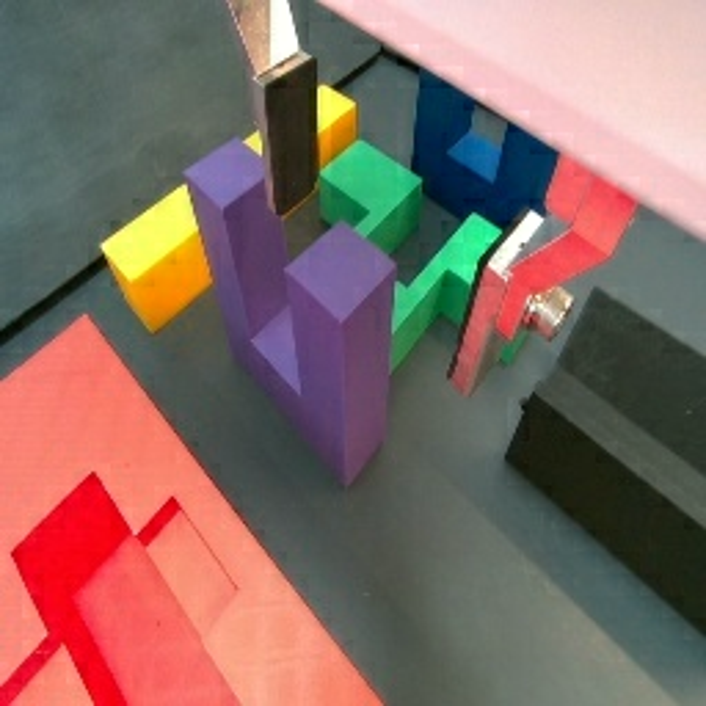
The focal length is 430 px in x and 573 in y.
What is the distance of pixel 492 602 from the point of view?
200mm

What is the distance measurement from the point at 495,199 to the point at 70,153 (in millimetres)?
293

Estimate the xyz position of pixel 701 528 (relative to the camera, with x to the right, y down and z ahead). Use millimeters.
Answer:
(139, 50, 166)

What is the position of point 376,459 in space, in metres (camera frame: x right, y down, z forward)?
(0.017, 0.042, 0.236)

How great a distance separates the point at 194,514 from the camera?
16.5 cm

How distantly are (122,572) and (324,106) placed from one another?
276 mm

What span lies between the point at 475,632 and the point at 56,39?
0.37 m

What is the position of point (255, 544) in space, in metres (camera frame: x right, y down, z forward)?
(-0.033, 0.052, 0.160)

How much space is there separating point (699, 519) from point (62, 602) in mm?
259

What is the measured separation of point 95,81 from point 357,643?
12.64 inches

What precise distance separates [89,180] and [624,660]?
1.232 ft

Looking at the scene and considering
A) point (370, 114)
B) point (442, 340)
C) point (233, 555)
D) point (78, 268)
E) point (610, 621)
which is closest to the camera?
point (233, 555)

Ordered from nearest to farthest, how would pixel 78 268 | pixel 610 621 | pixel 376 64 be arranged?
pixel 610 621 < pixel 78 268 < pixel 376 64

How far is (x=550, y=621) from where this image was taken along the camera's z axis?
195mm

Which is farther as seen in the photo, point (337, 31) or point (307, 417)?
point (337, 31)

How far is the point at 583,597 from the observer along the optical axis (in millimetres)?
200

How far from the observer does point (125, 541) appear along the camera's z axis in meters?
0.21

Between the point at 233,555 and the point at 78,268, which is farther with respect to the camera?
the point at 78,268

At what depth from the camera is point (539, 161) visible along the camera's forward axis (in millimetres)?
261

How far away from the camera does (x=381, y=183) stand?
0.30 meters

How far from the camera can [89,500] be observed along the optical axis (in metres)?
0.18

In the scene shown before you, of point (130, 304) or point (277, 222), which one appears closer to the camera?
point (277, 222)

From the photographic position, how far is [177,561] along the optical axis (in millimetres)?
167
